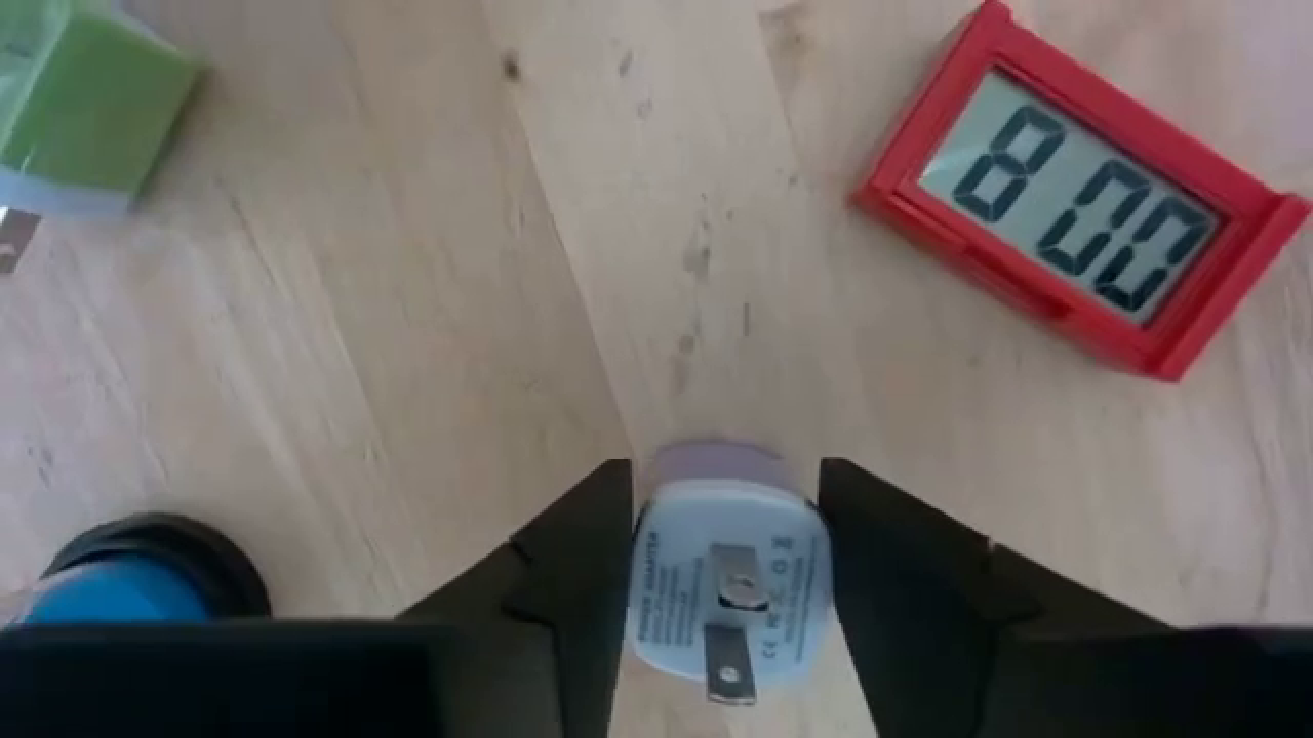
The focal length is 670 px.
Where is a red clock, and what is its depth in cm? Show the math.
Position in the image: (1078, 216)
Edge pixels: (915, 95), (1236, 304)
Size in the image = √((1236 − 915)² + (304 − 95)²) = 383 px
Physical size ≈ 6.2 cm
Depth = focal length × physical size ÷ size in the image = 670 × 6.2 ÷ 383 = 10.8 cm
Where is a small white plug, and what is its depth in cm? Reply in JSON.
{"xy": [723, 575], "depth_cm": 9.2}
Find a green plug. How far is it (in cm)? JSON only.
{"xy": [85, 103], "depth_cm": 10.5}
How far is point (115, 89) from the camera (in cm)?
10.7
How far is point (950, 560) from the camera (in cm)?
6.9
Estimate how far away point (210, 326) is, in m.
0.130
